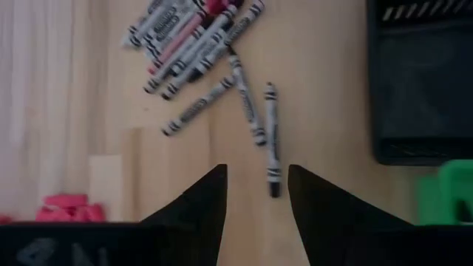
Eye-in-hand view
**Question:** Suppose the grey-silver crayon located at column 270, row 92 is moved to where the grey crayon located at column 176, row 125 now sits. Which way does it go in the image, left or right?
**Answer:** left

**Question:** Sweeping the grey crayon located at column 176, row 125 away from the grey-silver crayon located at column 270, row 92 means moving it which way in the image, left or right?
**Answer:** left

